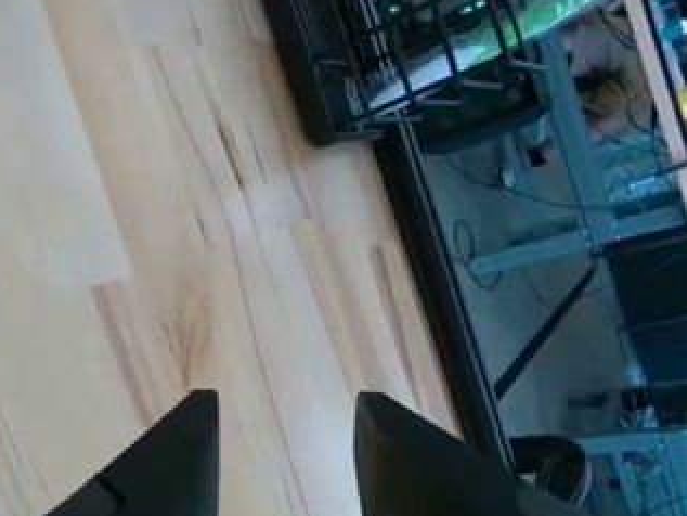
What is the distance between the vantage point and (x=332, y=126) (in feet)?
1.18

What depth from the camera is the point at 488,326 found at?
3.05m

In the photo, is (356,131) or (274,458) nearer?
(274,458)

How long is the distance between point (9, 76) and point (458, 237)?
2.85 meters

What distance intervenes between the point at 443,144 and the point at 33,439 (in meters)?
2.81

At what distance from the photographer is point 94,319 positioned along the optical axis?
21.6 cm

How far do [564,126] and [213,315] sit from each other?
2.83 metres

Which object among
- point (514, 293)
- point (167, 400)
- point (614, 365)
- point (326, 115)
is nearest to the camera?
point (167, 400)

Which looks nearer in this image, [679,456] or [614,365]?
[679,456]

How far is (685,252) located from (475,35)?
4726 mm

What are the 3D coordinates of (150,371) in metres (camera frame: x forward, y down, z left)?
(0.231, 0.039, 0.065)

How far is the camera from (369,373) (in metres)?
0.36

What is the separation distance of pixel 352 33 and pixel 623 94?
9.019ft

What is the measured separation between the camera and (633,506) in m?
3.52

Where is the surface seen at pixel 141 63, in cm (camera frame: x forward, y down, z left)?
(26.9, -7.5, 7.8)

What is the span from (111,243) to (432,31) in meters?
0.20

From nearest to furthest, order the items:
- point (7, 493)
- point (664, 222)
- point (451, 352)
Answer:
1. point (7, 493)
2. point (451, 352)
3. point (664, 222)

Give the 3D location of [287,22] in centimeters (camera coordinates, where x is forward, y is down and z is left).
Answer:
(36.1, -11.8, 3.0)

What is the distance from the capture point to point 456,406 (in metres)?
0.44

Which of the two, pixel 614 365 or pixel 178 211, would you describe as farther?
pixel 614 365

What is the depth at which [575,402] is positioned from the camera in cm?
378.7

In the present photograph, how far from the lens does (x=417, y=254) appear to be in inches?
17.28

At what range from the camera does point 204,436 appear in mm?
85
